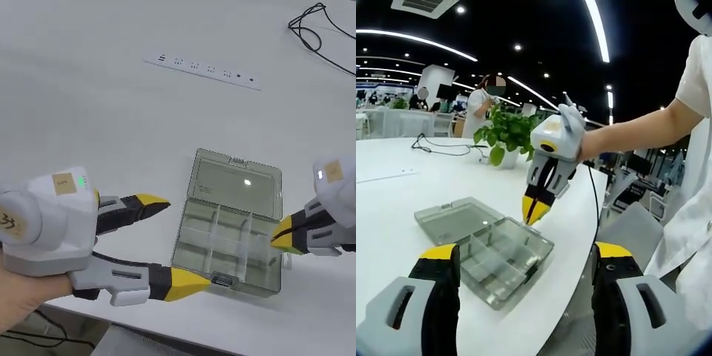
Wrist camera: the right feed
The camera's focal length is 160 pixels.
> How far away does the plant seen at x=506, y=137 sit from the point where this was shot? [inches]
approx. 26.8 in
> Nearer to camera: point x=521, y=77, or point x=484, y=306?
point x=484, y=306
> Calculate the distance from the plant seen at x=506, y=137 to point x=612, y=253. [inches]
approx. 26.0 in
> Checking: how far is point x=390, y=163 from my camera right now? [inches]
approx. 16.0 in
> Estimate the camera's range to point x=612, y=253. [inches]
approx. 3.6 in
